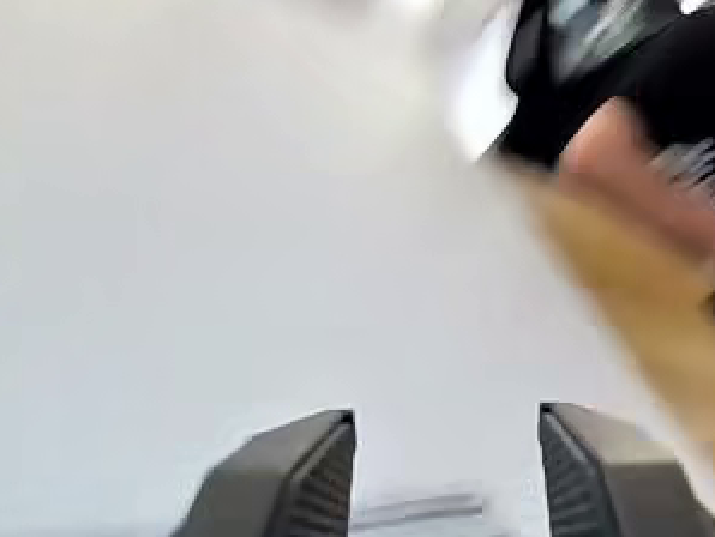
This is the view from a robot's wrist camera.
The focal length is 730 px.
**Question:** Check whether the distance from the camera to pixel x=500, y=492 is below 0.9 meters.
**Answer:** Yes

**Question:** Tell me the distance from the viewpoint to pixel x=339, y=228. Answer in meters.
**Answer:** 0.551 meters

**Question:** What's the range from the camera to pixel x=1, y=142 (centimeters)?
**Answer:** 46.5 centimeters

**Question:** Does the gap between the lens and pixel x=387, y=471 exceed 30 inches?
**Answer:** No

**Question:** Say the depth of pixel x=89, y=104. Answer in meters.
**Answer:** 0.540 meters

